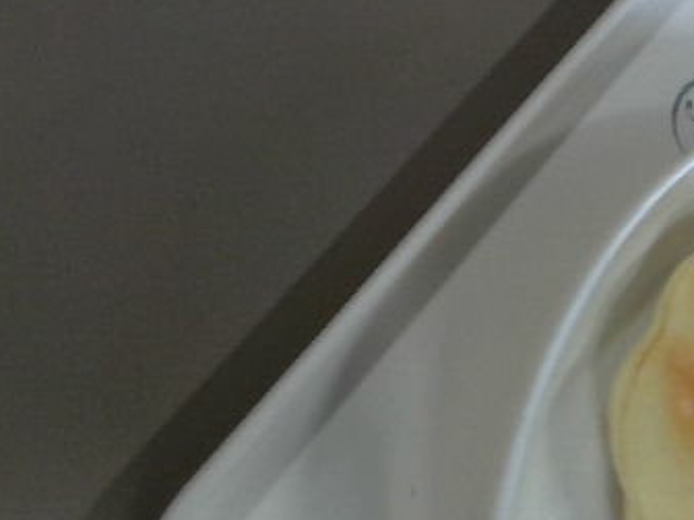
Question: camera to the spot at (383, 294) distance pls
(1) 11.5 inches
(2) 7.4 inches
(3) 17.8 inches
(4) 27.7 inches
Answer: (2)

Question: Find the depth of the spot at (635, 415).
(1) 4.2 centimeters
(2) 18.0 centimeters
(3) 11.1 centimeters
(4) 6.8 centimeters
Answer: (2)

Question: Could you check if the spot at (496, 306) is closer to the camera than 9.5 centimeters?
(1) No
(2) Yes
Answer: (1)

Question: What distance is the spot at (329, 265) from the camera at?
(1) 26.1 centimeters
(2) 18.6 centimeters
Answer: (2)

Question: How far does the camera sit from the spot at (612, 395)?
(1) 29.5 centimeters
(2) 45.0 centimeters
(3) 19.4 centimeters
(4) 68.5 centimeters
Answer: (3)

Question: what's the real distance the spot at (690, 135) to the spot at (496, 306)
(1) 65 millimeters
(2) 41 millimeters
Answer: (1)

